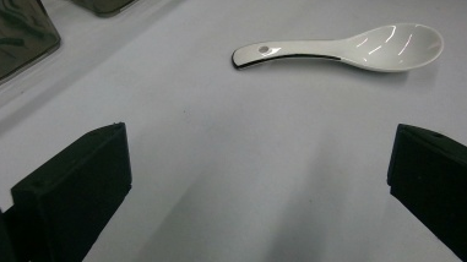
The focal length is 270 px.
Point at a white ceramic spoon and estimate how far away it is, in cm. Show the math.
Position in the image: (343, 47)
Edge pixels: (242, 47), (443, 47)
Apparent size = 443 - 242 = 201 px
Actual size: about 12.7 cm
Depth = focal length * actual size / apparent size = 270 * 12.7 / 201 = 17.1 cm
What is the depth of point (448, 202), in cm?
6.3
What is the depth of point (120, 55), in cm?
17.3
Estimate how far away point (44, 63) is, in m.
0.164
